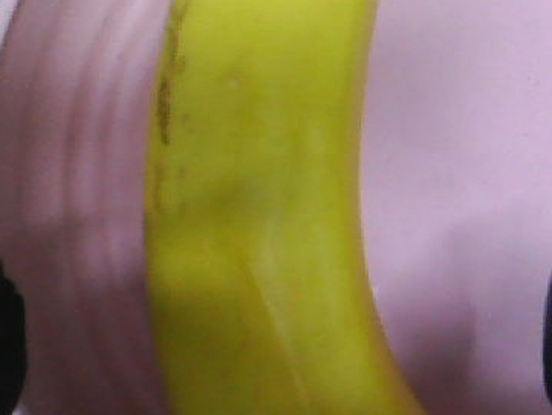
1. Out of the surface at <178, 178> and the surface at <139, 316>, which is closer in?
the surface at <178, 178>
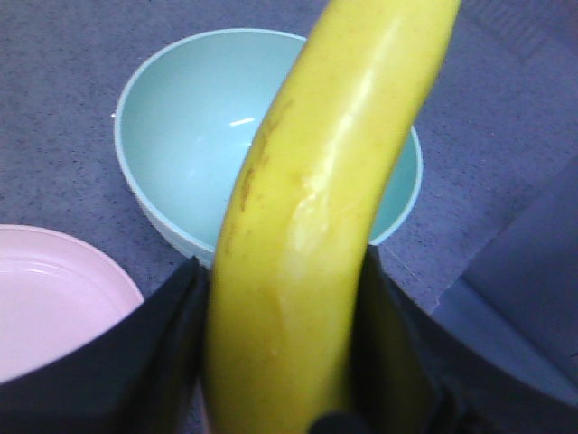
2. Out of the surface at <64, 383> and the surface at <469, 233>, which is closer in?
the surface at <64, 383>
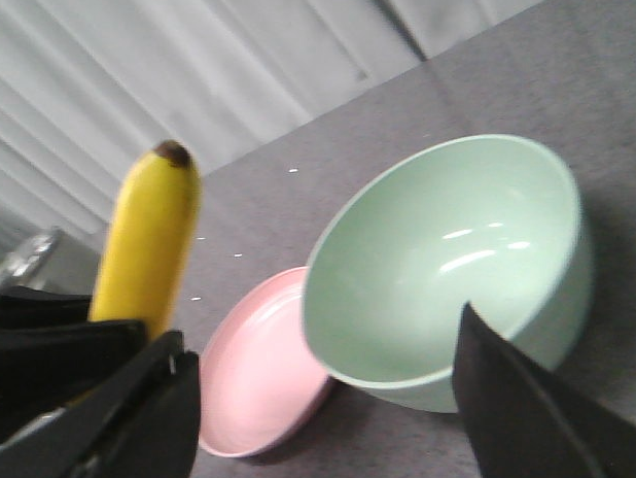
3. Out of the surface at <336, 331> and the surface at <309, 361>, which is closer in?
the surface at <336, 331>
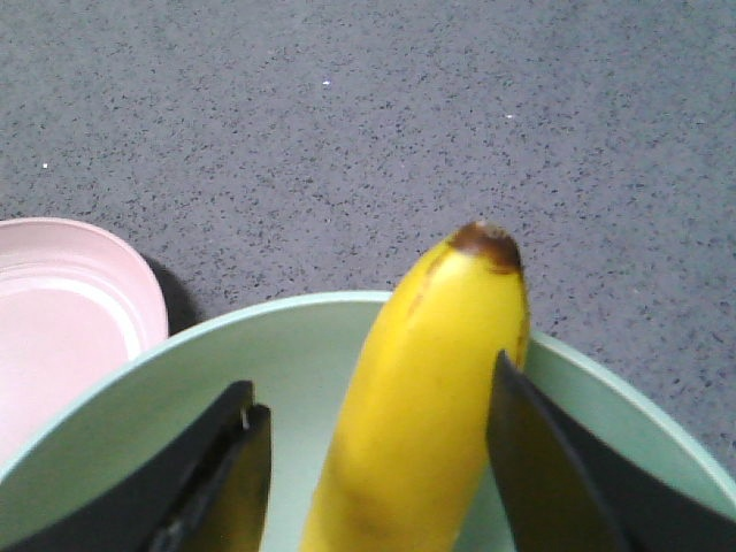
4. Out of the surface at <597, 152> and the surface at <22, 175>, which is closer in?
the surface at <597, 152>
